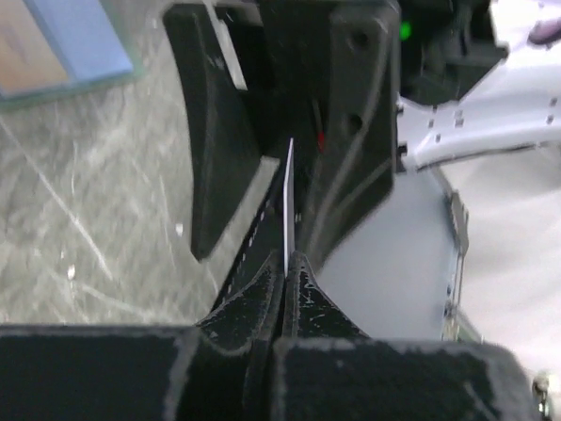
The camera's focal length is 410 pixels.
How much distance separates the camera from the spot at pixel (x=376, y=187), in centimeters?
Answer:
21.1
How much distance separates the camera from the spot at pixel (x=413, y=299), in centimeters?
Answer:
72.9
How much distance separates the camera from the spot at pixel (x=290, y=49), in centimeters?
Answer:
18.1
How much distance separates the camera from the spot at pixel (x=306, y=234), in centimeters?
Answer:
17.9
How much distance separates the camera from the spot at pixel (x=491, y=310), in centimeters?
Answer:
160.9
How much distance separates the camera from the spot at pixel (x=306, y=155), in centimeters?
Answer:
22.1
